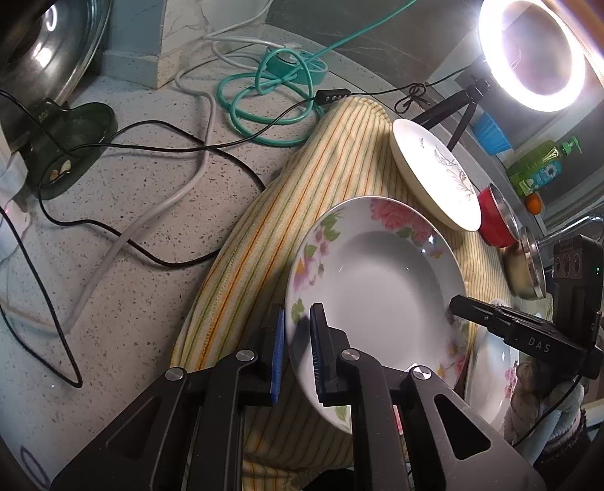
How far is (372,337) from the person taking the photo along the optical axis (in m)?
0.156

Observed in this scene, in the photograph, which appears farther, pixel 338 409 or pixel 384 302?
pixel 384 302

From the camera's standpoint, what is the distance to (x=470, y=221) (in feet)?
0.811

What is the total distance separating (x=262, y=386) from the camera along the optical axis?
0.223 feet

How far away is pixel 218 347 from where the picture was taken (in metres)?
0.122

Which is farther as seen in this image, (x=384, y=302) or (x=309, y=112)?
(x=309, y=112)

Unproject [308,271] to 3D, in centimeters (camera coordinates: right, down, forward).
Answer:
(0.6, 1.2, 13.3)

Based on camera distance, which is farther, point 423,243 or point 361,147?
point 361,147

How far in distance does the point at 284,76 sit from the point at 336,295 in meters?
0.316

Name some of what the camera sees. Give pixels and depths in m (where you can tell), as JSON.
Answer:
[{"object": "desk", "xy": [157, 302], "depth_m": 0.142}, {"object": "steel bowl", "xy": [527, 267]}]

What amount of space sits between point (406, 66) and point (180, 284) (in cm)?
51.5

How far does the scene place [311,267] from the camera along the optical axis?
13.5cm

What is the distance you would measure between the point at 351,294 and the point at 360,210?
60mm

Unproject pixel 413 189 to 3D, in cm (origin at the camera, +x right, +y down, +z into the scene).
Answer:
(12.2, -6.5, 21.8)

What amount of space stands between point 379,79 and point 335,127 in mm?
278

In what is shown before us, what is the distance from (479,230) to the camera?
0.288m

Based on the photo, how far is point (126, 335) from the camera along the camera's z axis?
0.407 ft

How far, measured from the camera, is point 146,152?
177 mm
